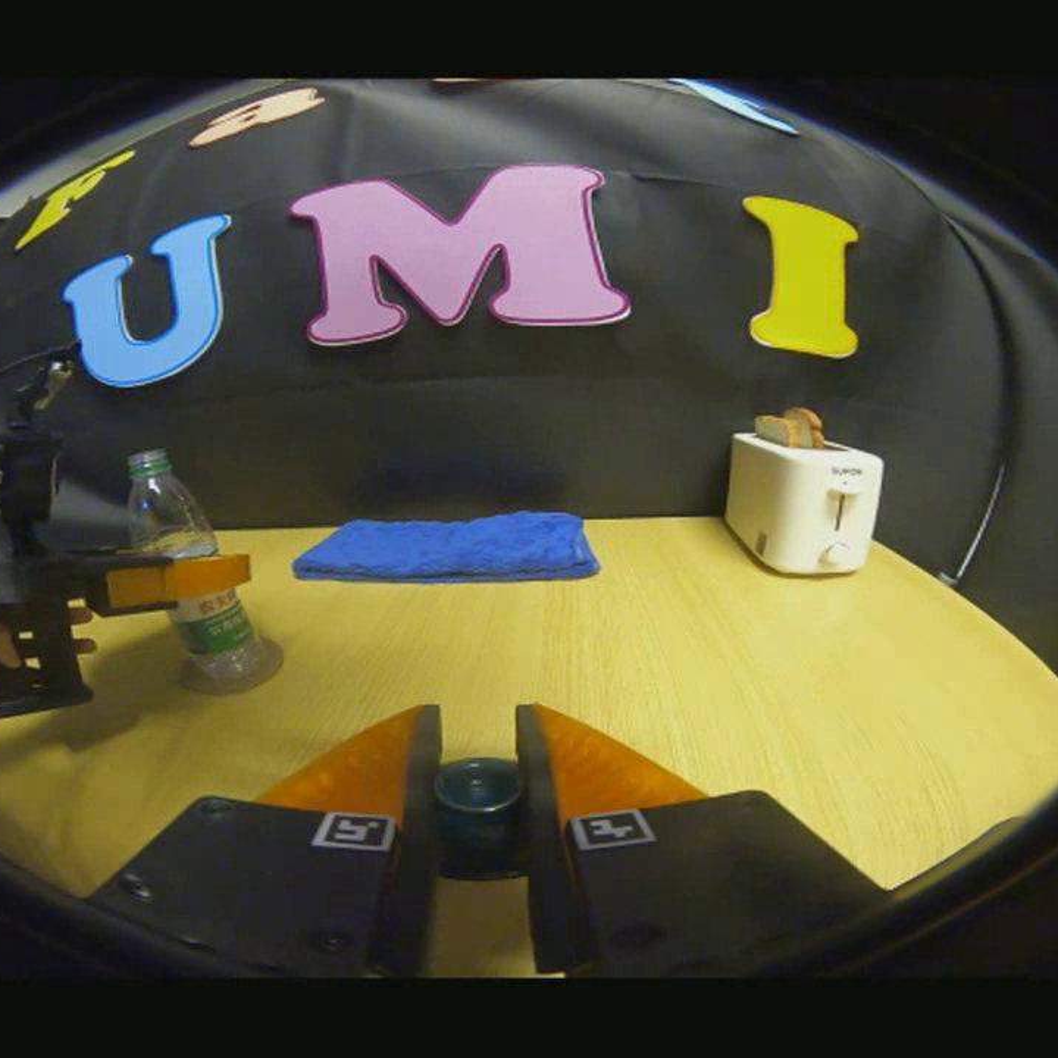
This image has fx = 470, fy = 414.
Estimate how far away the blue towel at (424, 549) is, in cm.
58.7
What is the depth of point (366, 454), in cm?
62.7
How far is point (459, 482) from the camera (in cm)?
64.3
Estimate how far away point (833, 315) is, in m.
0.437
